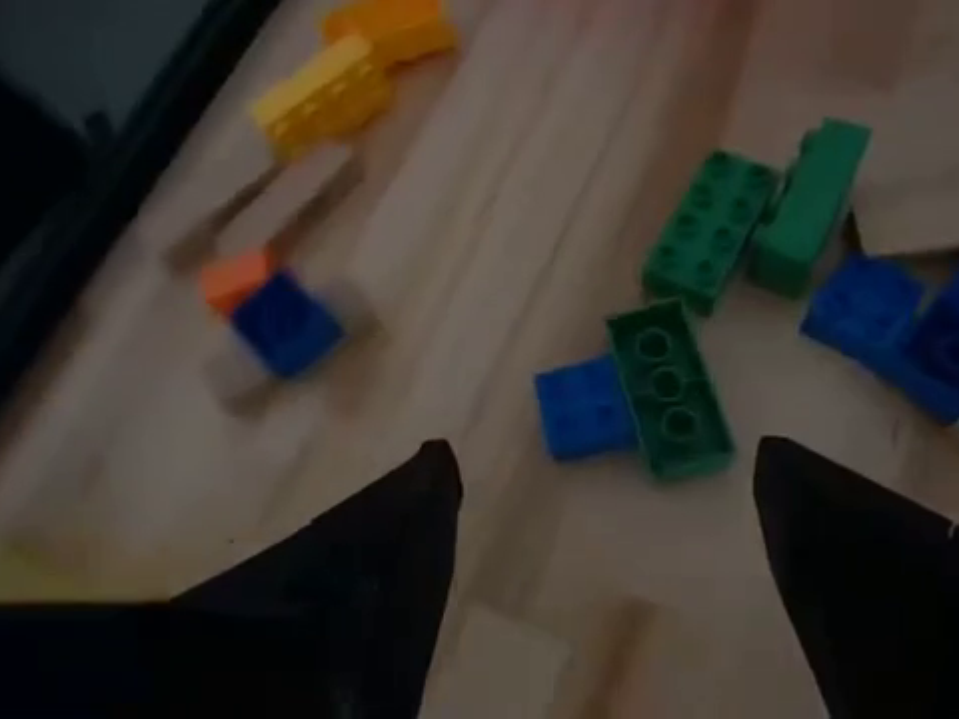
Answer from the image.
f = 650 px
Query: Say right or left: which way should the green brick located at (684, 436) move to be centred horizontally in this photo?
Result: left
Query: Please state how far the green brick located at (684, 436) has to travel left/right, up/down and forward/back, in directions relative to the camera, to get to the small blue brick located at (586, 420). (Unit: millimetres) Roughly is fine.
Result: left by 35, up by 5, forward by 8
